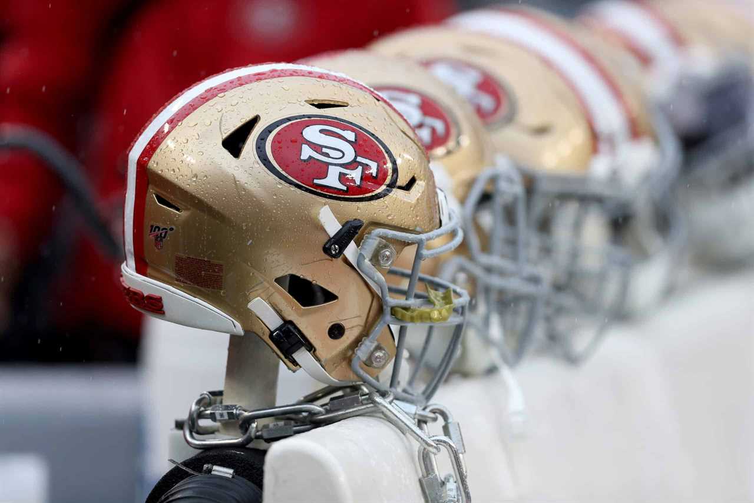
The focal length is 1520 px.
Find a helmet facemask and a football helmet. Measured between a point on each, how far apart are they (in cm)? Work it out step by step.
Helmet facemask: at (498, 268), depth ≈ 158.2 cm
Football helmet: at (560, 153), depth ≈ 179.3 cm
Difference in the image plane ≈ 16.0 cm
Depth difference = 179.3 − 158.2 = 21.1 cm
Straight-line distance = √(difference in the image plane² + depth difference²) = √(16.0² + 21.1²) = 26.5 cm
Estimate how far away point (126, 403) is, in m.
2.401
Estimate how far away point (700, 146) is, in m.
2.417
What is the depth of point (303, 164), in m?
1.166
